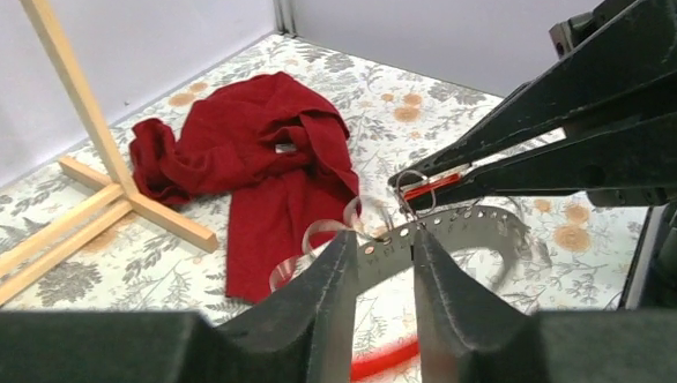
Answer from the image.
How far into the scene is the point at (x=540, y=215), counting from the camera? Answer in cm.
55.0
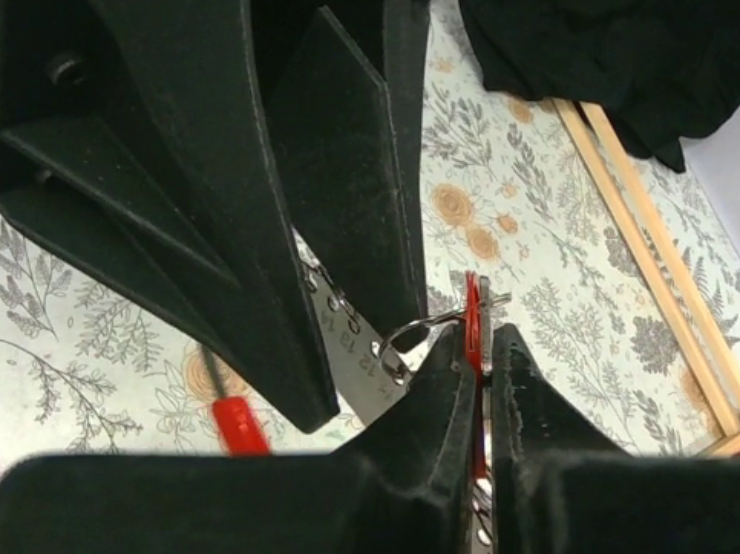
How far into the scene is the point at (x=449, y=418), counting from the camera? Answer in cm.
9.1
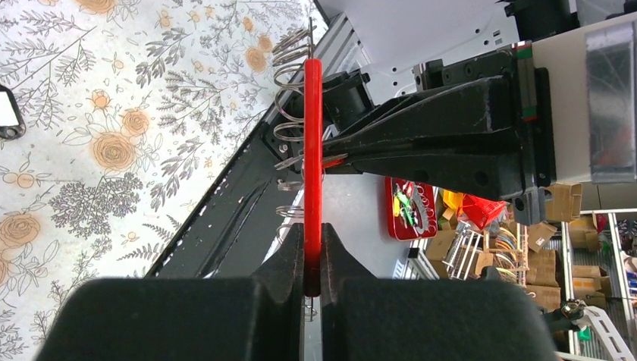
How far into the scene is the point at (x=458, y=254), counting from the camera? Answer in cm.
288.9
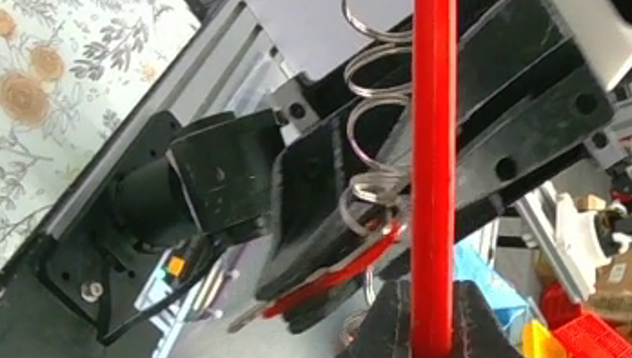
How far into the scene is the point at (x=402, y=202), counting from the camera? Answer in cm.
21.6
